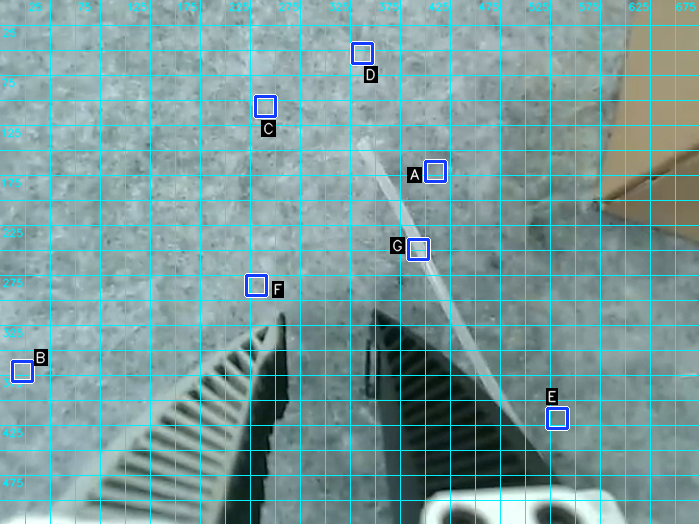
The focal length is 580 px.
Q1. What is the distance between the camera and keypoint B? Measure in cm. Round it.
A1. 15 cm.

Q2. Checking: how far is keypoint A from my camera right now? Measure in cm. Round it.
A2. 17 cm.

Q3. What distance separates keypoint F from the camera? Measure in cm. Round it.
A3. 16 cm.

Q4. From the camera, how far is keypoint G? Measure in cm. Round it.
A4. 16 cm.

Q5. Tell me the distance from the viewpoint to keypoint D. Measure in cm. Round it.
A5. 18 cm.

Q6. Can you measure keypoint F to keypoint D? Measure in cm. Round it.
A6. 8 cm.

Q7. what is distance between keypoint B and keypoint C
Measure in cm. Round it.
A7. 10 cm.

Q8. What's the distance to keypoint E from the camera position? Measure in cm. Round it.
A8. 16 cm.

